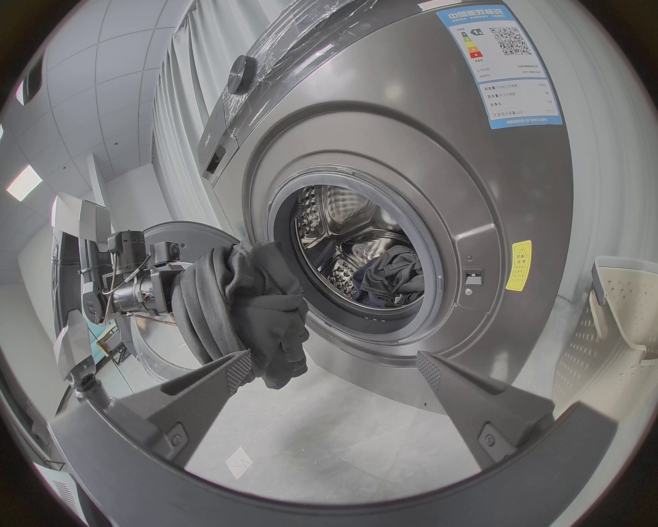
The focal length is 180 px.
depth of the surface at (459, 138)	10.3 centimeters
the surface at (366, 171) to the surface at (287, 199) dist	14.5 centimeters
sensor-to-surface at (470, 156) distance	10.6 centimeters
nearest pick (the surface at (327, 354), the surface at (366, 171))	the surface at (366, 171)
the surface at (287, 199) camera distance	27.3 centimeters
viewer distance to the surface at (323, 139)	17.7 centimeters
